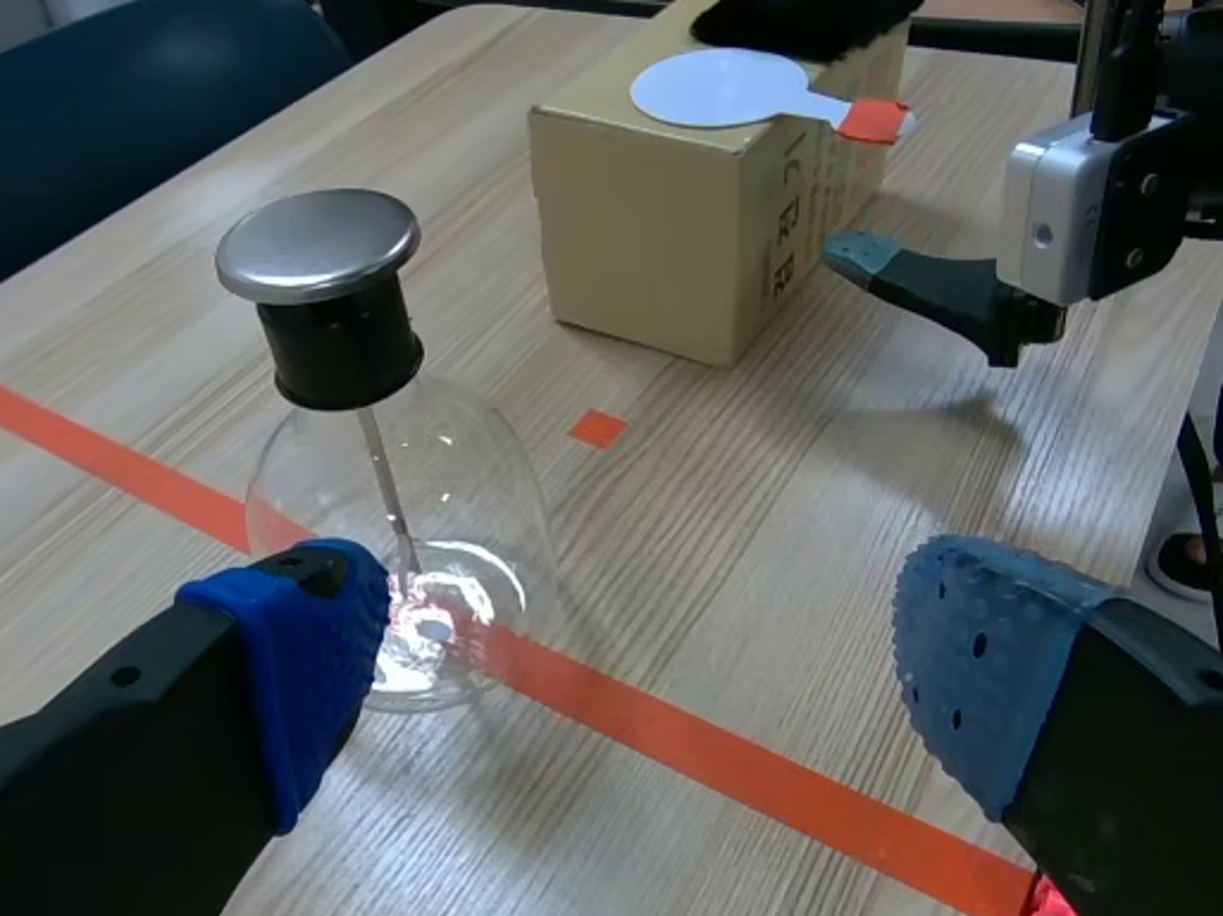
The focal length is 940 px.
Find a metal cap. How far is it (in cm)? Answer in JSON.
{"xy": [318, 246], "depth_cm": 22.2}
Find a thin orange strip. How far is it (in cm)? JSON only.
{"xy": [828, 809], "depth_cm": 27.3}
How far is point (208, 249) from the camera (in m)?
0.536
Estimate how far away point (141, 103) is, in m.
0.622
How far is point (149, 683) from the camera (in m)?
0.087
